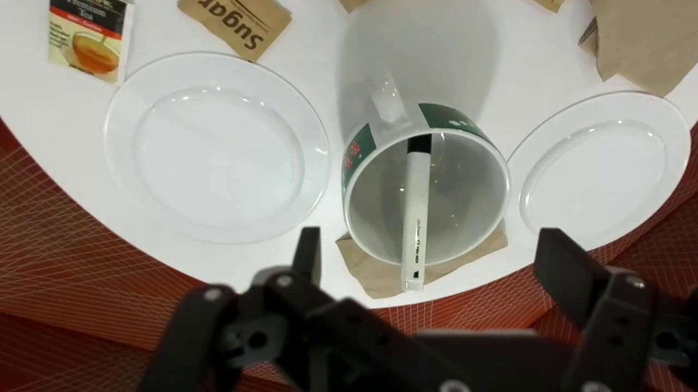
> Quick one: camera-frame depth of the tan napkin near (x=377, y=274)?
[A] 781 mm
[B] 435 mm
[B] 435 mm
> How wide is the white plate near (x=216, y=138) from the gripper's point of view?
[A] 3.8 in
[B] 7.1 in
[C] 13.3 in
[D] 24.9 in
[B] 7.1 in
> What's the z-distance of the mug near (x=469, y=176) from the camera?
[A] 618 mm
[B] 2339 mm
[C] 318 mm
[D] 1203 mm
[C] 318 mm
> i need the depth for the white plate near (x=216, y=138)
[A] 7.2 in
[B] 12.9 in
[B] 12.9 in
